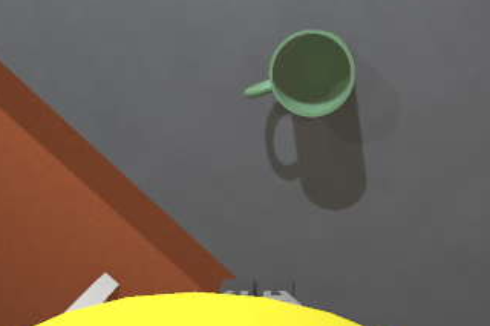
- What's the remaining forward stroke to the mug?
- 26 cm
- Operator here: in the gripper camera, should I jog up or down to aim at the mug?
- up
- Along the approach vector, what's the offset from the TCP to the spot at pixel (316,143)?
- 27 cm
- Would a move to the left bring the gripper in line with the mug? Return a boolean.
- false
- If I wanted my jaws lined up with the spot at pixel (316,143), how far would I slide sideways?
- right by 4 cm
